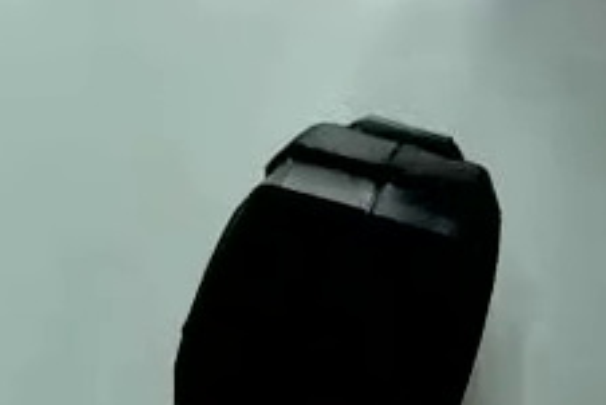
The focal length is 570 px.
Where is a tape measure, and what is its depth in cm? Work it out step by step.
Pixel: (336, 333)
Opposite edges: (199, 283), (468, 383)
Apparent size = sqrt((468 - 199)**2 + (383 - 283)**2) = 287 px
Physical size ~ 4.3 cm
Distance from the camera = focal length * physical size / apparent size = 570 * 4.3 / 287 = 8.5 cm
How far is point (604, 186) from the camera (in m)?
0.203
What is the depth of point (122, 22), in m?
0.269
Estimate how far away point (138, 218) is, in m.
0.196
